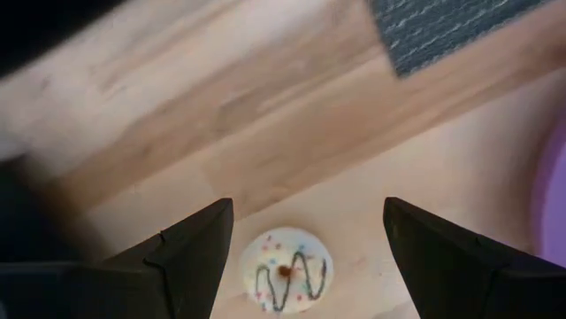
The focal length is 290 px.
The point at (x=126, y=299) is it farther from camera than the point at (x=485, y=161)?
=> No.
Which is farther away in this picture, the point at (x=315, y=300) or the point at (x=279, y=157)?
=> The point at (x=315, y=300).
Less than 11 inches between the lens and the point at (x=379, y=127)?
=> Yes.
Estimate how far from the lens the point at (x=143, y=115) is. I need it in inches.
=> About 5.8 inches.
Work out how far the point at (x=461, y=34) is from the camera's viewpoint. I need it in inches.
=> About 5.1 inches.
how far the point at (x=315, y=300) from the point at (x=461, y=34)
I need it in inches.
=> About 6.6 inches.
